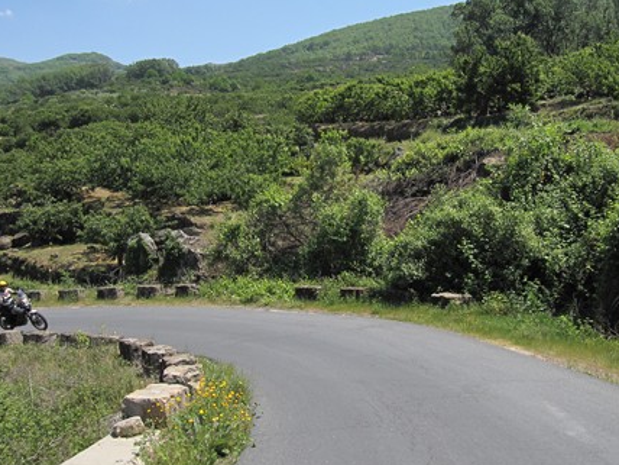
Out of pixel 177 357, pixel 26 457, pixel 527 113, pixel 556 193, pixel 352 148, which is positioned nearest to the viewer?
pixel 26 457

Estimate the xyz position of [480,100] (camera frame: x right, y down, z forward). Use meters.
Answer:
(10.27, -7.91, 37.63)

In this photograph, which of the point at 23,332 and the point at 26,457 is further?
the point at 23,332

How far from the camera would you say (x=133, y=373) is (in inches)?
433

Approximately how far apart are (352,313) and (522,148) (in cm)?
657

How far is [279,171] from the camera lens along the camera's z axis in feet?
108

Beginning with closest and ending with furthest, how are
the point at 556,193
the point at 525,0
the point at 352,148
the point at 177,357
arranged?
the point at 177,357, the point at 556,193, the point at 352,148, the point at 525,0

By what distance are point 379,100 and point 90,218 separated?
25.2 m

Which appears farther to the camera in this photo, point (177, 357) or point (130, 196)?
point (130, 196)

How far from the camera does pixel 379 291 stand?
1607 cm

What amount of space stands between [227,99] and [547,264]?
60802mm

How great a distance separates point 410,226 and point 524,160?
349 centimetres

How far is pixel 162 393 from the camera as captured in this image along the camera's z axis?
769 cm

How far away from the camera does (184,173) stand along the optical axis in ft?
107

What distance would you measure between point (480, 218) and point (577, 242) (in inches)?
82.7

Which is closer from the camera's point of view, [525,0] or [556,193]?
[556,193]

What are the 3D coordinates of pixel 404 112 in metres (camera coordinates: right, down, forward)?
(6.91, -8.79, 45.57)

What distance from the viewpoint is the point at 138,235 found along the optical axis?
25997 millimetres

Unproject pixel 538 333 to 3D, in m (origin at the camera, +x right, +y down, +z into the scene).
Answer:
(3.99, 1.77, 10.99)

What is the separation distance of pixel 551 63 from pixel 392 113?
443 inches

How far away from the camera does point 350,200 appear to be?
63.0 feet

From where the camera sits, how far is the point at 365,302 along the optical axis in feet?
52.3

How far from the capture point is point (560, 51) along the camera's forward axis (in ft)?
230
